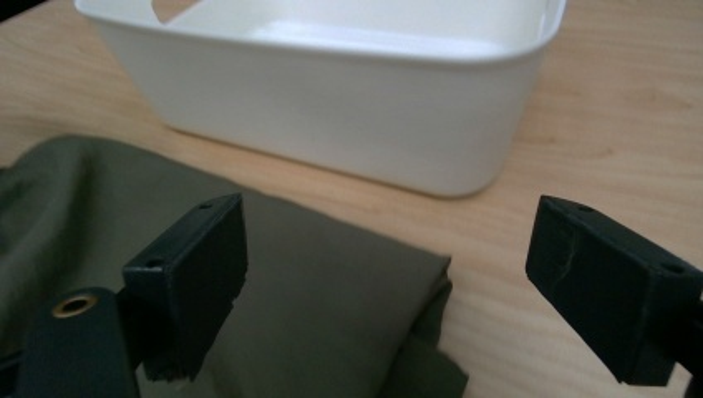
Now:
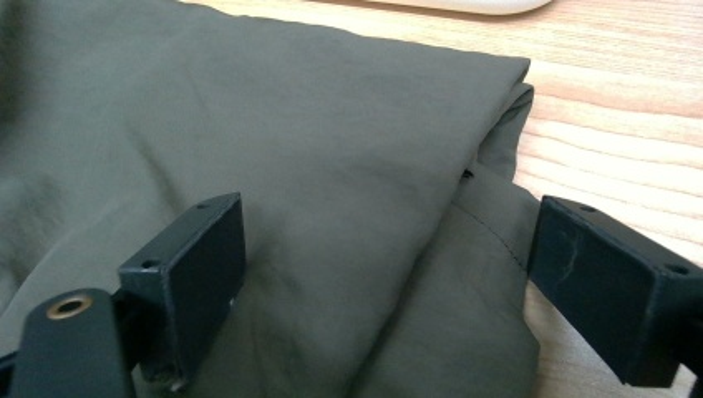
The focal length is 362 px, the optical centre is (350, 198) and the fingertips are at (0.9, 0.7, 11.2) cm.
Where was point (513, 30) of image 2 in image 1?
[453, 208]
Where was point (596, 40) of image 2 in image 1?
[511, 222]
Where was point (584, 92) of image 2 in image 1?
[499, 268]
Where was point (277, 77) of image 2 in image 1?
[274, 253]
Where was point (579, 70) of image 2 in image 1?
[497, 248]
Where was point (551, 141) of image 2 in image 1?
[471, 310]
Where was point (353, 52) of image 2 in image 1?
[327, 236]
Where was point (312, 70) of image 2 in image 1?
[299, 250]
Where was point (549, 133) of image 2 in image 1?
[470, 304]
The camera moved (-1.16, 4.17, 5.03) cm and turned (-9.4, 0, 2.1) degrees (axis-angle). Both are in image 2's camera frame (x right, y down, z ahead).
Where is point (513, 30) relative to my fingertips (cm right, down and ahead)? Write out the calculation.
Same point in image 1: (453, 208)
Lens distortion: small
With the camera's turn undone = (453, 208) rotated by (9.4, 0, -2.1) degrees = (453, 144)
Parallax in y = 144 - 30 = 114 px
Pixels from centre = 144 - 198 = -54 px
Depth = (focal length * move down - pixels from centre * move ahead) / parallax = (362 * 4.17 - (-54) * 5.03) / 114 = (1509.54 - (-271.62)) / 114 = 1781.16 / 114 = 15.6 cm
Right of the camera = (x - centre x) * depth / focal length = (513 - 350) * 15.6 / 362 = 7.0 cm
Down from the camera = (y - centre y) * depth / focal length = (30 - 198) * 15.6 / 362 = -7.2 cm
Offset = (right, down, depth) - fingertips = (7.0, -7.2, 15.6) - (0.9, 0.7, 11.2) = (6.1, -7.9, 4.4) cm
Between the fingers? no
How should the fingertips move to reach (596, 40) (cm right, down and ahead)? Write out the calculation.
Same point in image 1: (511, 222)
Lens distortion: small
With the camera's turn undone = (511, 222) rotated by (9.4, 0, -2.1) degrees = (511, 157)
Parallax in y = 157 - 40 = 117 px
Pixels from centre = 157 - 198 = -41 px
Depth = (focal length * move down - pixels from centre * move ahead) / parallax = (362 * 4.17 - (-41) * 5.03) / 117 = (1509.54 - (-206.23)) / 117 = 1715.77 / 117 = 14.7 cm
Right of the camera = (x - centre x) * depth / focal length = (596 - 350) * 14.7 / 362 = 10.0 cm
Down from the camera = (y - centre y) * depth / focal length = (40 - 198) * 14.7 / 362 = -6.4 cm
Offset = (right, down, depth) - fingertips = (10.0, -6.4, 14.7) - (0.9, 0.7, 11.2) = (9.1, -7.1, 3.5) cm
Between the fingers? no
